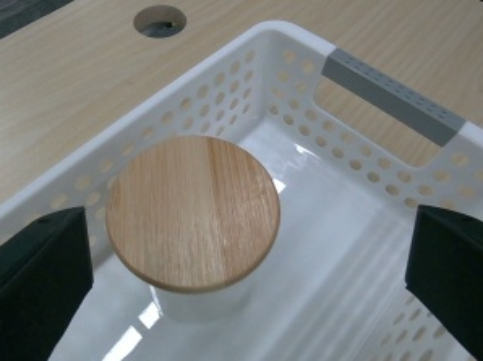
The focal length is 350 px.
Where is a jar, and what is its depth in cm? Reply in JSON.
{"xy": [195, 219], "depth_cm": 13.2}
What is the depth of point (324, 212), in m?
0.232
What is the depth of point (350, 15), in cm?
33.6
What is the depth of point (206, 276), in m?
0.123
